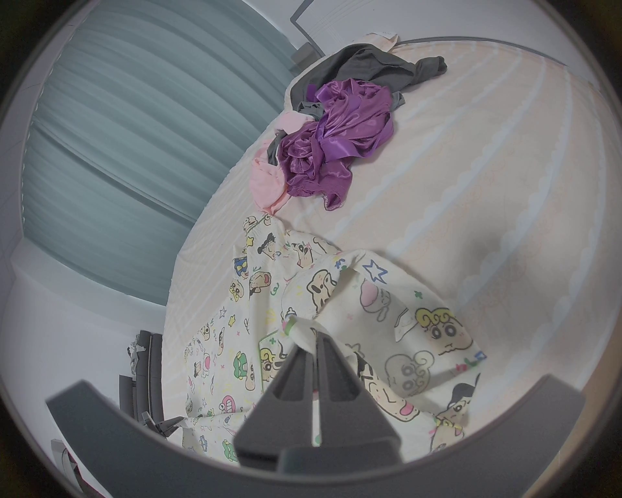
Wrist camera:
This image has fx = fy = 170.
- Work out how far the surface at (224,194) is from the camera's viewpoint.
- 81.1 cm.
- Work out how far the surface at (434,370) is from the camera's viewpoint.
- 9.8 cm.
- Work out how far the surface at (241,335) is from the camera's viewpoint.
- 25.2 cm.
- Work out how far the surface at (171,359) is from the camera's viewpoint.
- 52.0 cm.
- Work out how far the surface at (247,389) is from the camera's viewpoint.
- 19.2 cm.
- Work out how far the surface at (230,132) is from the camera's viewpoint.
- 109.4 cm.
